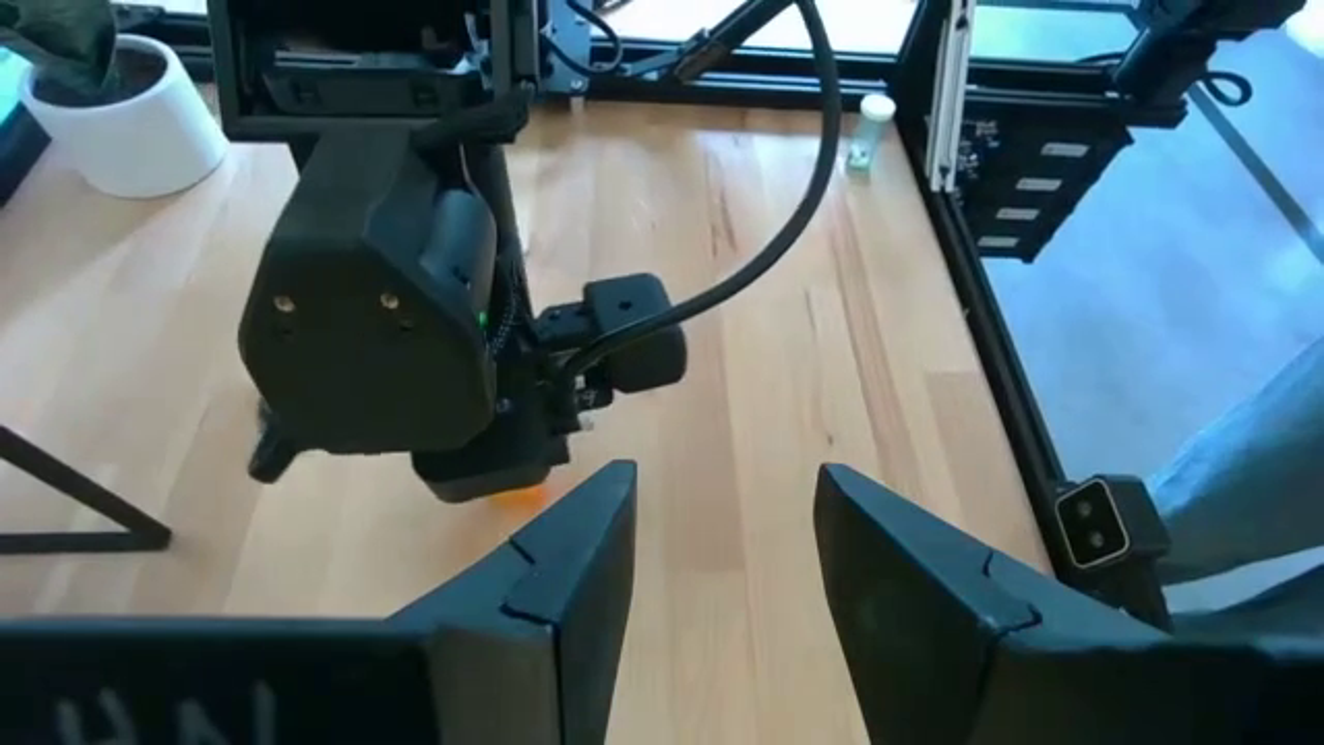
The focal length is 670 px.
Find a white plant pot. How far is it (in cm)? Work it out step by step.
Position in the image: (139, 143)
Edge pixels: (67, 153), (190, 80)
Apparent span = √((190 - 67)² + (153 - 80)²) = 143 px
Real span ≈ 9.9 cm
Depth = focal length · real span / apparent span = 670 · 9.9 / 143 = 46.4 cm
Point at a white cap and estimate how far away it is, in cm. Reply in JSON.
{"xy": [876, 106], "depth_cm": 54.8}
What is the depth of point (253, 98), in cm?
18.3
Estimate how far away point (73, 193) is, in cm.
51.0
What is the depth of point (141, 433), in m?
0.41
